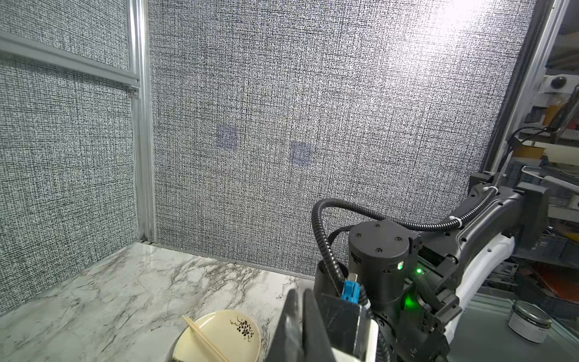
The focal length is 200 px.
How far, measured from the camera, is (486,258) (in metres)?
0.291

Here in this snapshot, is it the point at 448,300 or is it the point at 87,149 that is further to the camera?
the point at 87,149

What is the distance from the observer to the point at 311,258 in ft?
2.166

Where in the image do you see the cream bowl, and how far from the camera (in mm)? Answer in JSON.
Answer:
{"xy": [240, 345], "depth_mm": 376}

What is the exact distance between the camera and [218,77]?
1.884 feet

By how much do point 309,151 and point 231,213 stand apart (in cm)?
31.5

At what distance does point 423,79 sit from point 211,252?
793 millimetres

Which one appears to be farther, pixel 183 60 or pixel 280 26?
pixel 183 60

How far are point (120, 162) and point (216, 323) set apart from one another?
511 mm

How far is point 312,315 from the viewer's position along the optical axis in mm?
74

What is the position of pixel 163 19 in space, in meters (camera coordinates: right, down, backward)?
(-0.368, -0.426, -0.558)

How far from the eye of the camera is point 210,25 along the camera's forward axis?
21.54 inches

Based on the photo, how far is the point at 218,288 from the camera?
0.493m

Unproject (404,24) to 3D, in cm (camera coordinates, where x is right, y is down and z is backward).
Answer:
(26.3, -36.3, -49.1)

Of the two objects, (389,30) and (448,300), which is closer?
(448,300)

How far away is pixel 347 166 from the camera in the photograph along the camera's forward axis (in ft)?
1.925

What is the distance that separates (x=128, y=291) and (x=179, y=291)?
4.07 inches

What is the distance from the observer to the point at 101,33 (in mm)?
493
